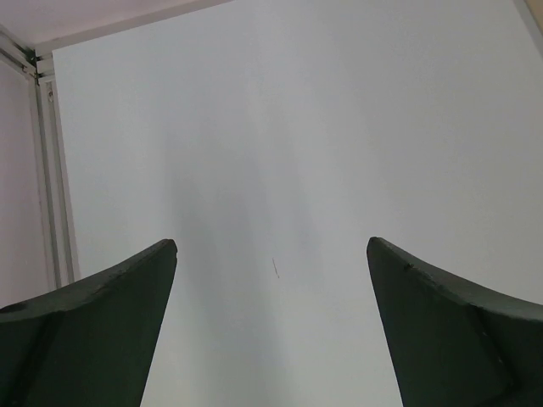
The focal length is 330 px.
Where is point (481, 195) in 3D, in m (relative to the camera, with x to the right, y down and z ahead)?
(0.254, -0.008, 0.395)

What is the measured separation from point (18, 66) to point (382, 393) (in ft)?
2.106

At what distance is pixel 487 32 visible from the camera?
0.435 meters

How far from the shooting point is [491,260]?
0.381 meters

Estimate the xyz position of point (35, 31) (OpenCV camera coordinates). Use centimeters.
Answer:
(-34.0, -24.8, 49.1)

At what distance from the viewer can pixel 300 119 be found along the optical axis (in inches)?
17.00

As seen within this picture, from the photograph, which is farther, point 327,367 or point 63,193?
point 63,193

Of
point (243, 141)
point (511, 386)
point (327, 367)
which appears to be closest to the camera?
point (511, 386)

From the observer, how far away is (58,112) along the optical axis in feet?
1.533

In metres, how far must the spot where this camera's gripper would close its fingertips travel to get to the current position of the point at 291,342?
0.274

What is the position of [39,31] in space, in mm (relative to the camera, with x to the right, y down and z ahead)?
(-335, -248, 492)

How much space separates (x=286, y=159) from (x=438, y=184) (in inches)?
7.39

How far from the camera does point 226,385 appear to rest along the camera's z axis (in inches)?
14.81

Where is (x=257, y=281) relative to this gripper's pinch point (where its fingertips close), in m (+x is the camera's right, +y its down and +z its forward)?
(-0.013, 0.077, 0.249)

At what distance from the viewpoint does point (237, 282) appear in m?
0.400

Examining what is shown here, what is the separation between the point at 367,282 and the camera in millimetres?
388

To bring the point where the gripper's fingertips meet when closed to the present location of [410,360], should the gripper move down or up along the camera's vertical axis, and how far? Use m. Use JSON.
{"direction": "down", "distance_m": 0.032}

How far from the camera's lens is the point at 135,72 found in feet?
1.527

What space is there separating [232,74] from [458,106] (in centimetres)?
29.6

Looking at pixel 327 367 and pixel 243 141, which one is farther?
pixel 243 141

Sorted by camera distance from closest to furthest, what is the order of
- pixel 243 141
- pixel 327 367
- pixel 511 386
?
pixel 511 386 → pixel 327 367 → pixel 243 141

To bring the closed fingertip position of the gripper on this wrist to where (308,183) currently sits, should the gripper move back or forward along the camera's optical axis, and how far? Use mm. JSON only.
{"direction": "forward", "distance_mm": 266}

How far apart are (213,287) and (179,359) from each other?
9.1 cm

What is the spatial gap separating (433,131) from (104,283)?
423 mm

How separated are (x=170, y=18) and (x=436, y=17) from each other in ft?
1.203

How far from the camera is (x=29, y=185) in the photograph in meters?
0.450
